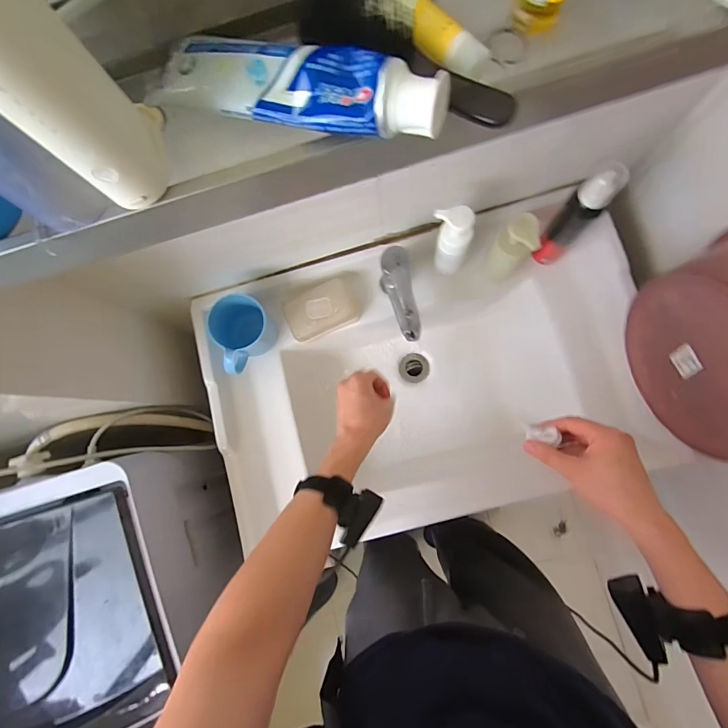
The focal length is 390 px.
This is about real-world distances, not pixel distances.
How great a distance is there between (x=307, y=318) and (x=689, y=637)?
0.581 metres

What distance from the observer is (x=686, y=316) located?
476 mm

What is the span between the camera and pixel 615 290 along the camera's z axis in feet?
1.993

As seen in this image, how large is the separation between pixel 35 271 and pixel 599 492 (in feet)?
2.165

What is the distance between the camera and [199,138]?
26.7 centimetres

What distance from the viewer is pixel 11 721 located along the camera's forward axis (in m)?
0.485

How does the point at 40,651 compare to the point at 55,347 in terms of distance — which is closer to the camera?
the point at 55,347

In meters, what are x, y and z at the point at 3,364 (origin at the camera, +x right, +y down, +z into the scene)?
(-0.396, 0.000, 0.426)

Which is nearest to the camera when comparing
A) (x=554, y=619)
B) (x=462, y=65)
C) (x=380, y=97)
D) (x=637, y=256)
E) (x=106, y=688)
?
(x=380, y=97)

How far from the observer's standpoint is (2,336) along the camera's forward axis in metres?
0.414

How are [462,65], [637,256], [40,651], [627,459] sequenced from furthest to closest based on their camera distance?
[40,651]
[637,256]
[627,459]
[462,65]

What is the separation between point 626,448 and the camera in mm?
409

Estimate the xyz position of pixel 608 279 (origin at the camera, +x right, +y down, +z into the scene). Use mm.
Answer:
(386, -133, 611)

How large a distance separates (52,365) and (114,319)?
106mm

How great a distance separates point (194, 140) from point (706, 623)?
55.7 centimetres

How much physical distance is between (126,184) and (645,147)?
72.4 centimetres

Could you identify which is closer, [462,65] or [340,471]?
[462,65]

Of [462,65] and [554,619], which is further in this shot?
[554,619]

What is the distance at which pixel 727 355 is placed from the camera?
1.410ft

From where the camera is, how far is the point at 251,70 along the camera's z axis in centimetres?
23.3

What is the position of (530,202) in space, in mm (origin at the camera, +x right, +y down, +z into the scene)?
(273, -265, 636)

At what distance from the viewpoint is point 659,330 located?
520 millimetres

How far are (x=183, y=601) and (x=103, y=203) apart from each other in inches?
20.79
